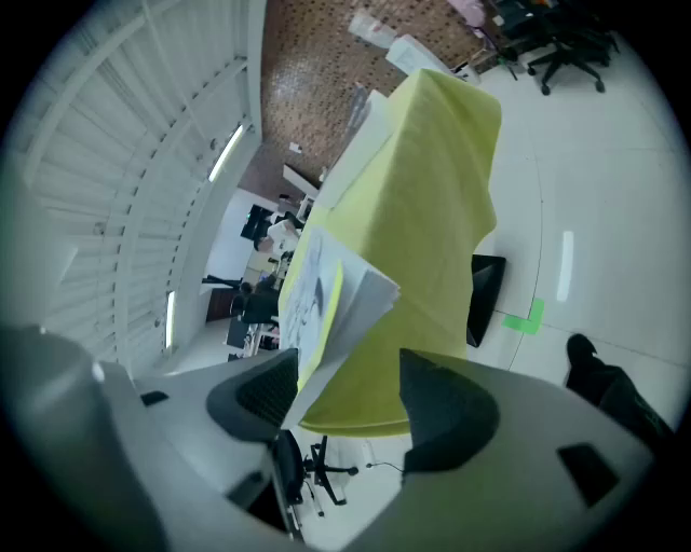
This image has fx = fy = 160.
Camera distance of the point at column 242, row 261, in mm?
~5843 millimeters.
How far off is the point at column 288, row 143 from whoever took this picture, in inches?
~123.3 inches.
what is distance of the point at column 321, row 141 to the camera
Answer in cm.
~280.3 centimeters.
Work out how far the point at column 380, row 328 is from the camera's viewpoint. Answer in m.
~0.148 meters.
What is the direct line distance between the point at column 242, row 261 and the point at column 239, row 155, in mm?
~4064 millimeters.
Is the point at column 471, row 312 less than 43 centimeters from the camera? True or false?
False.
